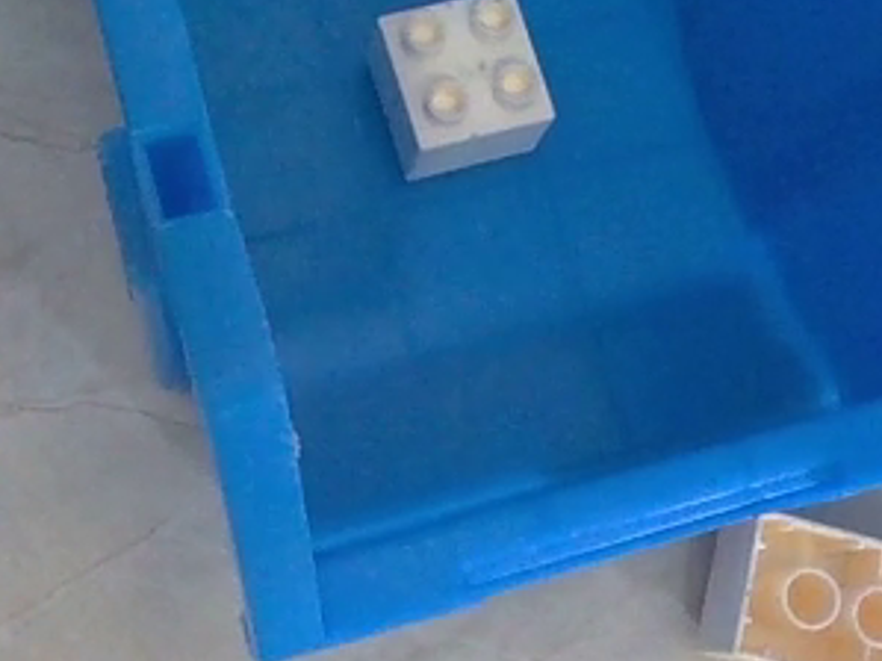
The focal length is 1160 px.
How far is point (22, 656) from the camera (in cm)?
24.7
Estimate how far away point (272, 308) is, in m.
0.26
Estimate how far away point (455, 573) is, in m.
0.21
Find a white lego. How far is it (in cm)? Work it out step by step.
Pixel: (461, 84)
Edges: (441, 5), (480, 159)
Apparent span = √((480 - 441)² + (159 - 5)²) = 159 px
Actual span ≈ 3.4 cm
Distance from the camera = focal length × actual span / apparent span = 1160 × 3.4 / 159 = 24.8 cm
